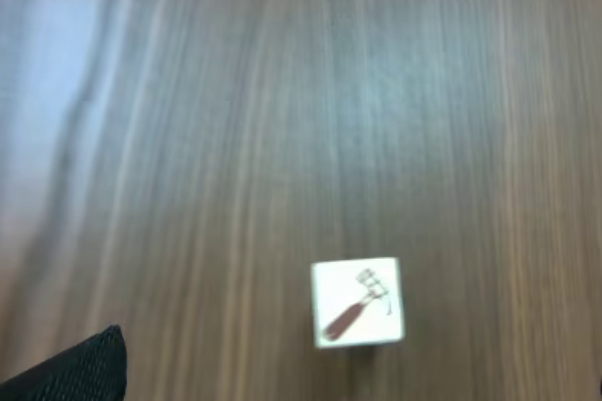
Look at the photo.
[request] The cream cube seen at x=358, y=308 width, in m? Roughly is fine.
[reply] 0.03 meters
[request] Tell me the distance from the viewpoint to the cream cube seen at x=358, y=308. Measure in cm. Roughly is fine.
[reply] 17 centimeters
